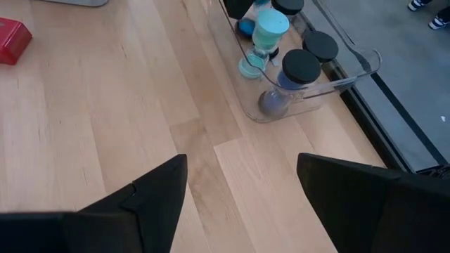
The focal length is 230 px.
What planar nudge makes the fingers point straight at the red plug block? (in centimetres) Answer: Left: 29.0 cm and up: 6.1 cm
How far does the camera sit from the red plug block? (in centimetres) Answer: 30.6 cm
